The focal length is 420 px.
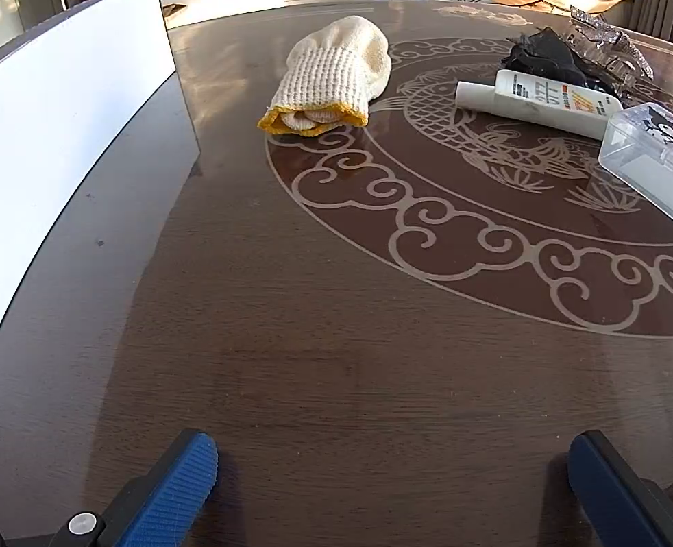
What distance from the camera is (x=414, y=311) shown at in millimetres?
141

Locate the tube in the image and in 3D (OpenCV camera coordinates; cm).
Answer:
(536,102), at (11.0, -10.1, 20.9)

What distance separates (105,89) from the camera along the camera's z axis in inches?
9.75

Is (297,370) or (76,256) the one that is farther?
(76,256)

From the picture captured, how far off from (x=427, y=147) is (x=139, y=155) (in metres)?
0.176

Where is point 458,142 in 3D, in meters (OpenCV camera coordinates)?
(0.063, -0.070, 0.209)

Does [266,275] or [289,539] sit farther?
[266,275]

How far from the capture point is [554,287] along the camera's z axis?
0.141 metres

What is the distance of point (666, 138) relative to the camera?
0.510 ft

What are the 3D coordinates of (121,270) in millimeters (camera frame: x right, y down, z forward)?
(-97, -3, 172)

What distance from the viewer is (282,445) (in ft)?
0.375

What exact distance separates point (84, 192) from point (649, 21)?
2836 millimetres

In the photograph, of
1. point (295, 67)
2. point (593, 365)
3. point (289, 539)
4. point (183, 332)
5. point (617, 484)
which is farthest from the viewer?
point (295, 67)

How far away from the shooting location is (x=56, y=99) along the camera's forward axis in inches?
7.79

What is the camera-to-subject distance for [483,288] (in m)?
0.144

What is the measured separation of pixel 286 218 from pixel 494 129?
0.130 metres

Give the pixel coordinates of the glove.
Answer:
(329, 75)

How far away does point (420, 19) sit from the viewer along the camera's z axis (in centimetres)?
39.2

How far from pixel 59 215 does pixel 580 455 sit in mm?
276
